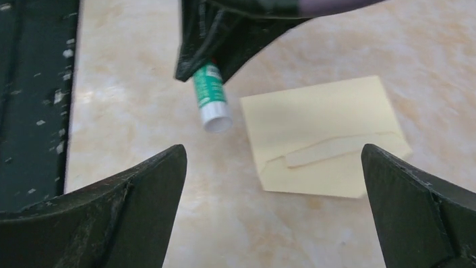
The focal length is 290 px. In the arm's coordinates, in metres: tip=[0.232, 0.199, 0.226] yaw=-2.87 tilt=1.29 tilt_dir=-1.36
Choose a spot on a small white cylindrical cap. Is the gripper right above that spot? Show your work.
Small white cylindrical cap: pixel (215, 111)
Going straight down, the gripper lands at: (238, 201)
Offset right in the picture ≈ -0.032 m
Offset up in the picture ≈ 0.032 m
Picture right, in the arm's axes = (cos(yaw), sin(yaw)) = (cos(-2.87), sin(-2.87)) = (-0.963, -0.268)
Picture up, in the arm's axes = (-sin(yaw), cos(yaw)) = (0.268, -0.963)
Move = offset right × picture right + offset up × picture up = -0.032 × (-0.963, -0.268) + 0.032 × (0.268, -0.963) = (0.039, -0.022) m
Target = tip + move = (0.232, 0.199) + (0.039, -0.022) = (0.271, 0.177) m
Distance to move = √(0.039² + (-0.022)²) = 0.045 m
Lined up (within 0.02 m)? 0.045 ≥ 0.02, so no
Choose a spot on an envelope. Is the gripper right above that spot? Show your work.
Envelope: pixel (312, 123)
Going straight down, the gripper lands at: (238, 201)
Offset right in the picture ≈ 0.096 m
Offset up in the picture ≈ 0.105 m
Picture right, in the arm's axes = (cos(yaw), sin(yaw)) = (cos(-2.87), sin(-2.87)) = (-0.963, -0.268)
Picture up, in the arm's axes = (-sin(yaw), cos(yaw)) = (0.268, -0.963)
Move = offset right × picture right + offset up × picture up = 0.096 × (-0.963, -0.268) + 0.105 × (0.268, -0.963) = (-0.064, -0.127) m
Target = tip + move = (0.232, 0.199) + (-0.064, -0.127) = (0.168, 0.072) m
Distance to move = √((-0.064)² + (-0.127)²) = 0.142 m
Lined up (within 0.02 m)? 0.142 ≥ 0.02, so no
